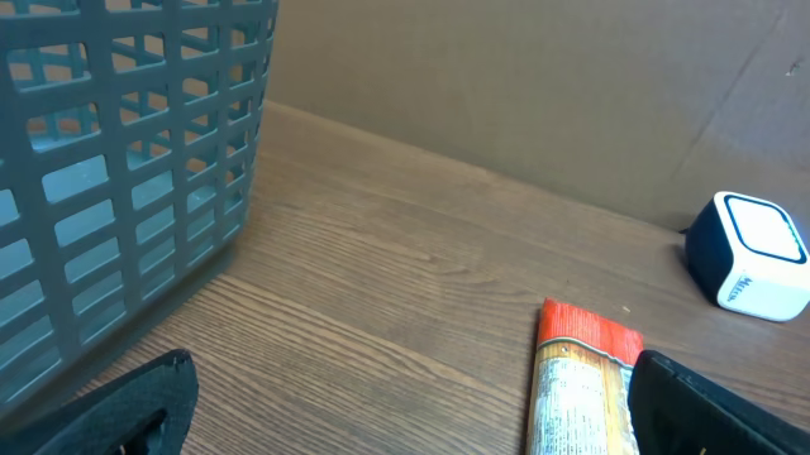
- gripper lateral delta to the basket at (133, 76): left 115 millimetres
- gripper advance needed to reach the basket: 112 millimetres
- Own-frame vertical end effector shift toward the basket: up
